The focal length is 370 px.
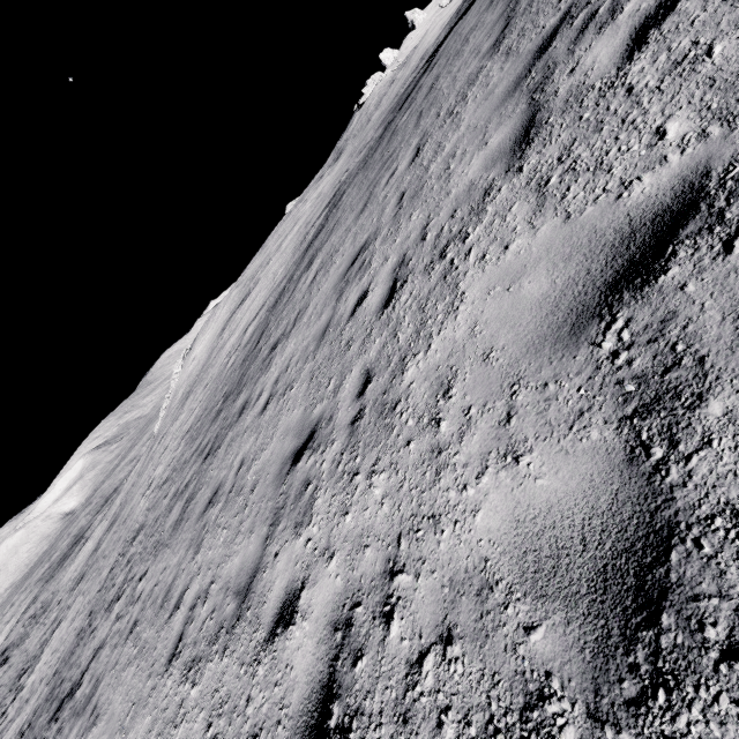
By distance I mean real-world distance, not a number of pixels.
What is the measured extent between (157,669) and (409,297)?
6557 millimetres

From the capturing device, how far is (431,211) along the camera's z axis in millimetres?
5078

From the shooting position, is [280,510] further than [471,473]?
Yes

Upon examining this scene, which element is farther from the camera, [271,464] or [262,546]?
[271,464]

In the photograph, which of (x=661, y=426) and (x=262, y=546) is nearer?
(x=661, y=426)

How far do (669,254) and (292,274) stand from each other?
13.9 m

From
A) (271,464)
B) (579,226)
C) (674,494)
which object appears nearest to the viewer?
(674,494)

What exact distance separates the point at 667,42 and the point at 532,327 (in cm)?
240

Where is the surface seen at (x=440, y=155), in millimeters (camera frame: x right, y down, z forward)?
(1146, -3458, 5965)

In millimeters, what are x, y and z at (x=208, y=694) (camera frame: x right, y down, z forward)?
(-1688, 3405, 3871)

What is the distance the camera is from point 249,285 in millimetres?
31781

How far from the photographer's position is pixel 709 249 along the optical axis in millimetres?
1806

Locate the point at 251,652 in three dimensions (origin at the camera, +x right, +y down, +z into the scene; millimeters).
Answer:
(-1139, 2729, 3557)

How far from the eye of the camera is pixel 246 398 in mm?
9805

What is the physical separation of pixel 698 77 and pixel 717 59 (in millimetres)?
114

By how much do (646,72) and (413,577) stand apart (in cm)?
401

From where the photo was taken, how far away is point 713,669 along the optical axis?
120 centimetres

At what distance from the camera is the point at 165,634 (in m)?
5.98

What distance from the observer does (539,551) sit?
5.92ft

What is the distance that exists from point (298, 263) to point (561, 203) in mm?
13132

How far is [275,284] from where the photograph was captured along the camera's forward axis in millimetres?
18141

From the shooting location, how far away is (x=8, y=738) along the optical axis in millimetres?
17328

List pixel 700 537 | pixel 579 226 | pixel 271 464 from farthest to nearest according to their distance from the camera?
pixel 271 464 > pixel 579 226 > pixel 700 537
